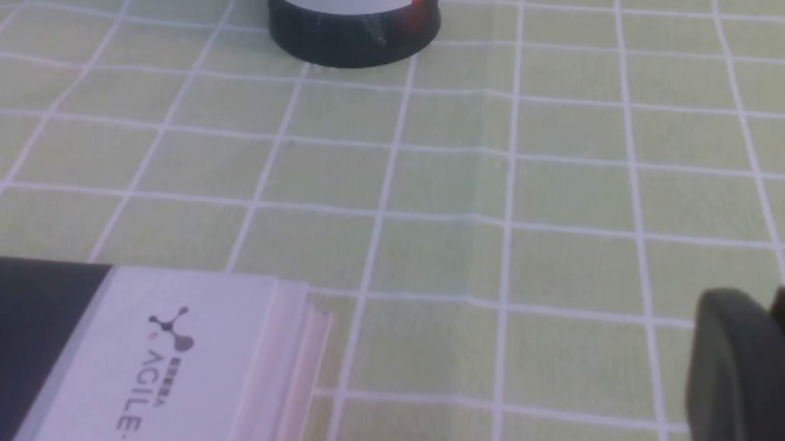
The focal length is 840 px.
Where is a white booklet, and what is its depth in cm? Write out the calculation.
Pixel: (165, 416)
Endpoints: (36, 395), (310, 395)
Span in the image = 310 - 36 = 274 px
True span ≈ 7.5 cm
Distance = focal length × true span / span in the image = 840 × 7.5 / 274 = 23.0 cm
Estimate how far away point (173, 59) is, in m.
0.382
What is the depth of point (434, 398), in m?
0.252
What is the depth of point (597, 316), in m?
0.276
